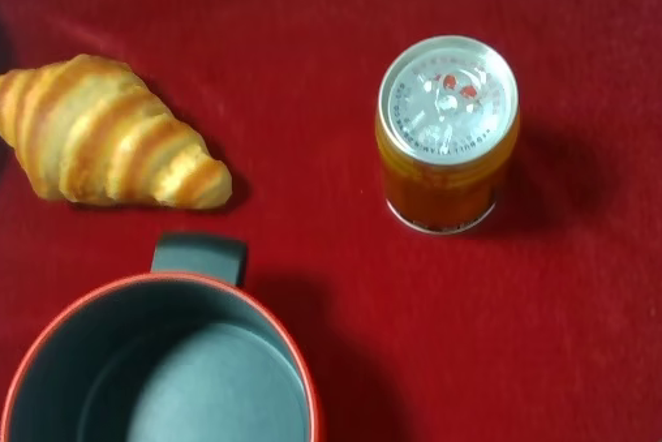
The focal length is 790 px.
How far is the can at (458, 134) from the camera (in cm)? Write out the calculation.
Actual size: about 6.2 cm
Opposite edges: (375, 134), (518, 134)
Apparent size = 518 - 375 = 143 px
Distance from the camera = focal length * actual size / apparent size = 790 * 6.2 / 143 = 34.3 cm
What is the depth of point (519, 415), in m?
0.405
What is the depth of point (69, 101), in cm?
42.4
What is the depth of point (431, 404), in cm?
41.2
